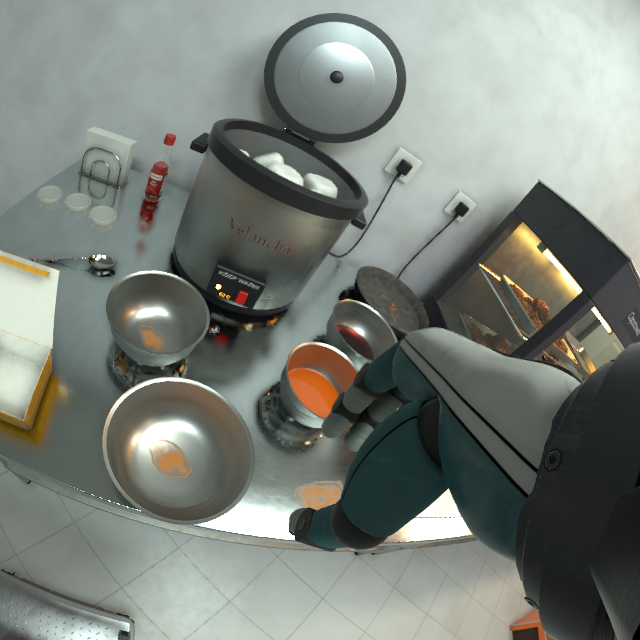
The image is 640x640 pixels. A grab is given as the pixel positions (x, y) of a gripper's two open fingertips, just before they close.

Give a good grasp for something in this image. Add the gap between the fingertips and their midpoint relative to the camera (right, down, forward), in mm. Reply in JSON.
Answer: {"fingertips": [[94, 419], [155, 439]], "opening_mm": 86, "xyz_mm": [-249, 140, 347]}

